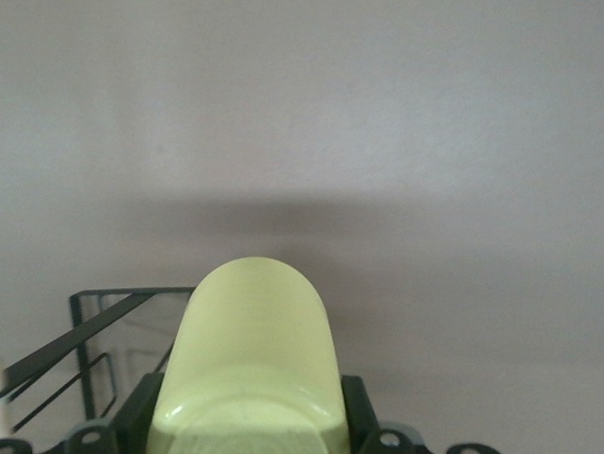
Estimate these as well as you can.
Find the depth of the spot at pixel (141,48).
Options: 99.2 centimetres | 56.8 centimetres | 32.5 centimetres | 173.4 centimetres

32.5 centimetres

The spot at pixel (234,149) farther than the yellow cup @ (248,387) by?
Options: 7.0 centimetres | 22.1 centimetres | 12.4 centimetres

22.1 centimetres

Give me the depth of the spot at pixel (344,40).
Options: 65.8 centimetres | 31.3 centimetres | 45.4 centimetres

31.3 centimetres

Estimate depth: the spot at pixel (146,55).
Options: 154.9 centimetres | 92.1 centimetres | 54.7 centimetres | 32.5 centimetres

32.5 centimetres

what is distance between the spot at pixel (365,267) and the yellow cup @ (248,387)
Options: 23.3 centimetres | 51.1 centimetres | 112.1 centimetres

23.3 centimetres

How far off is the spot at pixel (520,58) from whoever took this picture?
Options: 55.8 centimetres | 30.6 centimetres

30.6 centimetres

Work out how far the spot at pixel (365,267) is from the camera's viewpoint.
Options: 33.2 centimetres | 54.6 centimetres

33.2 centimetres

